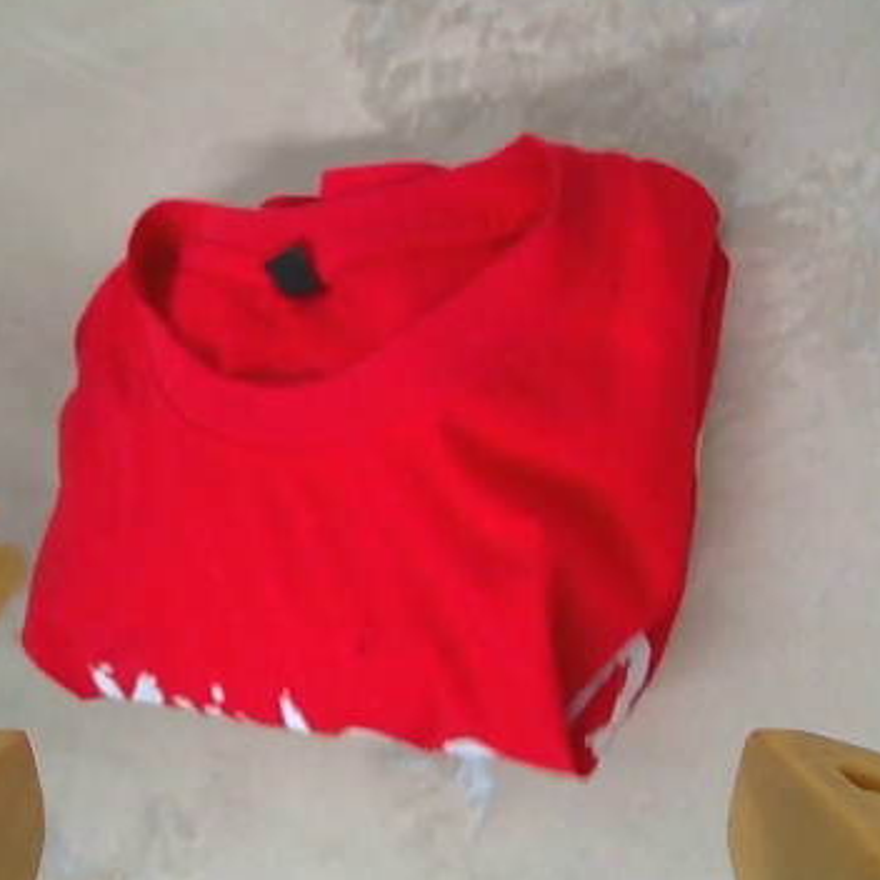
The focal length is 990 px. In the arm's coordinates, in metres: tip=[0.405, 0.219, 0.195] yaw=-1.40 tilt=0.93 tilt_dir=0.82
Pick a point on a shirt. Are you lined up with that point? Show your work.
Shirt: at (386, 451)
Spot straight below the gripper: (875, 694)
Gap right in the image: about -0.103 m
Gap up in the image: about 0.063 m
Image right, in the arm's axes = (cos(yaw), sin(yaw)) = (cos(-1.40), sin(-1.40)) = (0.170, -0.985)
Image up, in the arm's axes = (-sin(yaw), cos(yaw)) = (0.985, 0.170)
Move = gap right * image right + gap up * image up = -0.103 * (0.170, -0.985) + 0.063 * (0.985, 0.170) = (0.045, 0.112) m
New position = tip + move = (0.405, 0.219) + (0.045, 0.112) = (0.450, 0.331) m
Distance to move = sqrt(0.045^2 + 0.112^2) = 0.121 m
Lined up (within 0.02 m)? 0.121 >= 0.02, so no
